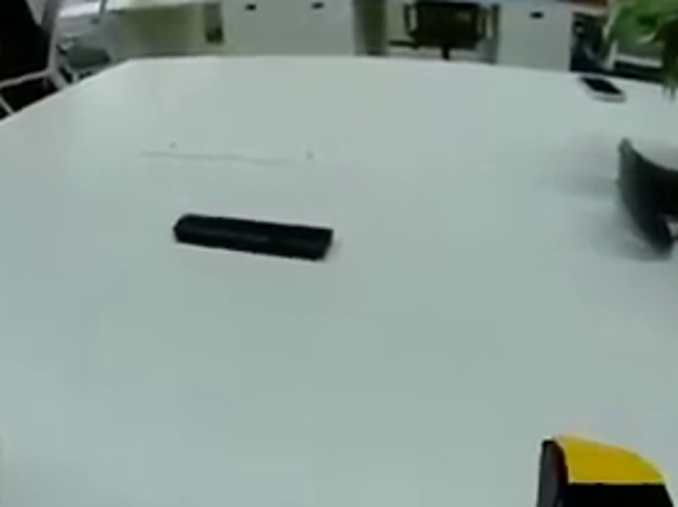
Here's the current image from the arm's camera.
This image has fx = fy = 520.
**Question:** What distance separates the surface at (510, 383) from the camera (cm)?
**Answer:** Approximately 32.6 centimeters.

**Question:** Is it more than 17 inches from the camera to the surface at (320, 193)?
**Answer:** Yes.

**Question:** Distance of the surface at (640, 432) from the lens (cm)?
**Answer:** It's 28.0 centimeters away.

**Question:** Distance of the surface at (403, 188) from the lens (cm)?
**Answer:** Around 55.9 centimeters.

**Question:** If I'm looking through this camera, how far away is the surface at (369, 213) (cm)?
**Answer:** The surface at (369, 213) sits about 51.4 centimeters away.

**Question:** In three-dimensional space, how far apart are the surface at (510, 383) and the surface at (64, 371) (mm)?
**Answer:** approx 311 millimeters

